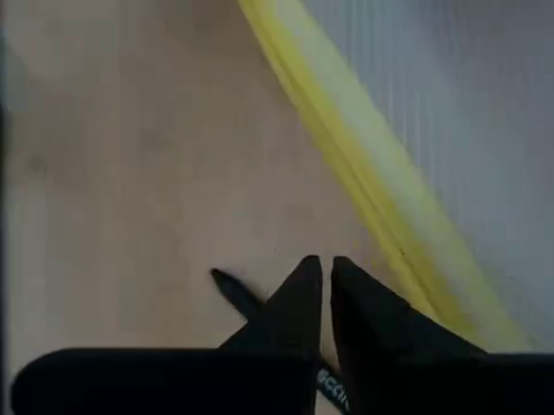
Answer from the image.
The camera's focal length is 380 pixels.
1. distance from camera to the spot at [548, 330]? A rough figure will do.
12 centimeters
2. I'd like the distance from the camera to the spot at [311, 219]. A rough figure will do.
16 centimeters
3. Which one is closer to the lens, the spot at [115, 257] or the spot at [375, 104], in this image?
The spot at [375, 104]
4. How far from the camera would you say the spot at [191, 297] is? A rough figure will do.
17 centimeters
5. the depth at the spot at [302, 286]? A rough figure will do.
8 centimeters
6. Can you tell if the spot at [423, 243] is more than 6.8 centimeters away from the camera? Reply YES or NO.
YES
